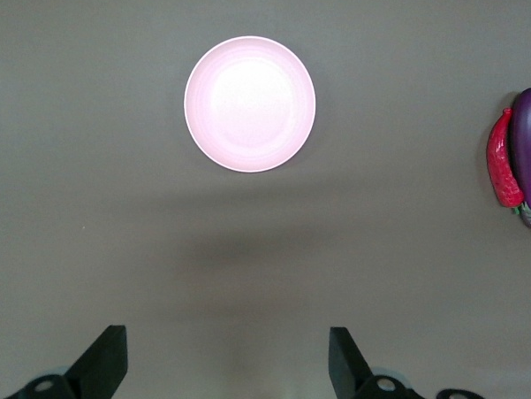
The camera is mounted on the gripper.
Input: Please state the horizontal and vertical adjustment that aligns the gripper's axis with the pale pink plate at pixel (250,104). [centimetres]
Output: right by 0.9 cm; up by 18.3 cm
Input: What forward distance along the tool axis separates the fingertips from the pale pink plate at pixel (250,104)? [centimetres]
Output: 38.1 cm
